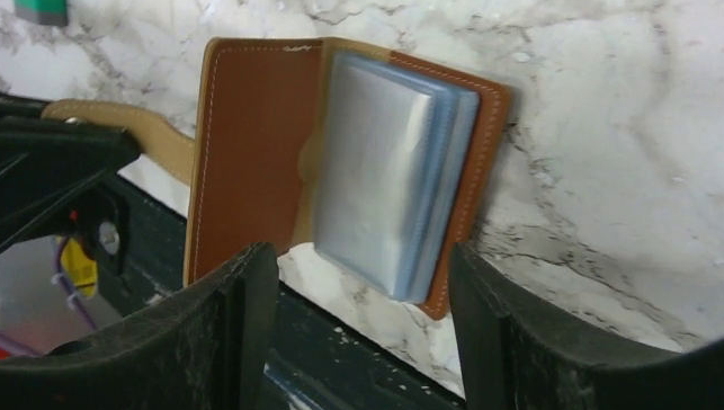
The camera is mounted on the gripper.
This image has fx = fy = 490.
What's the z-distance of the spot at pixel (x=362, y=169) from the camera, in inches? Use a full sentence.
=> From where the picture was taken, the spot at pixel (x=362, y=169) is about 8.1in away.
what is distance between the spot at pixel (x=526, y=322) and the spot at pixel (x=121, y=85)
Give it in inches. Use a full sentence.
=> Measured point to point, the spot at pixel (x=526, y=322) and the spot at pixel (x=121, y=85) are 13.9in apart.
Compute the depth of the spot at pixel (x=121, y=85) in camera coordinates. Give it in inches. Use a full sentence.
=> Relative to the camera, the spot at pixel (x=121, y=85) sits at a depth of 13.9in.
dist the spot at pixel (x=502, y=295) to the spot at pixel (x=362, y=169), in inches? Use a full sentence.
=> As the crow flies, the spot at pixel (x=502, y=295) to the spot at pixel (x=362, y=169) is 4.6in.
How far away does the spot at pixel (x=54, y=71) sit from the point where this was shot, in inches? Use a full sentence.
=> In this image, the depth of the spot at pixel (x=54, y=71) is roughly 16.4in.
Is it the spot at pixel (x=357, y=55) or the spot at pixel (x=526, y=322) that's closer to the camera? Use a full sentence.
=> Of the spot at pixel (x=357, y=55) and the spot at pixel (x=526, y=322), the camera is closer to the spot at pixel (x=526, y=322).
